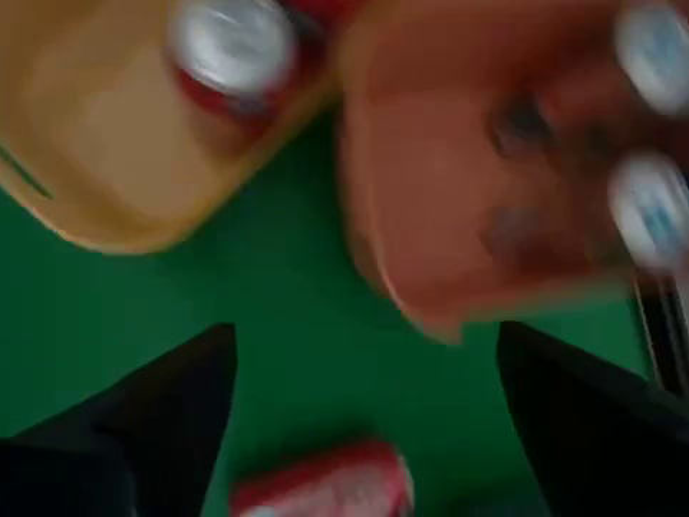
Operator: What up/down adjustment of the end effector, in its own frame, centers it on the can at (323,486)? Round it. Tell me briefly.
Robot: It's 7 in down in the gripper's frame.
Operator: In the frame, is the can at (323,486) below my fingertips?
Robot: Yes.
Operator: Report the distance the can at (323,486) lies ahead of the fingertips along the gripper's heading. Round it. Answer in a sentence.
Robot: The approach depth from the fingertips to the can at (323,486) is about 5 in.
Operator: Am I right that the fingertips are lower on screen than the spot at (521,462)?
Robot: No.
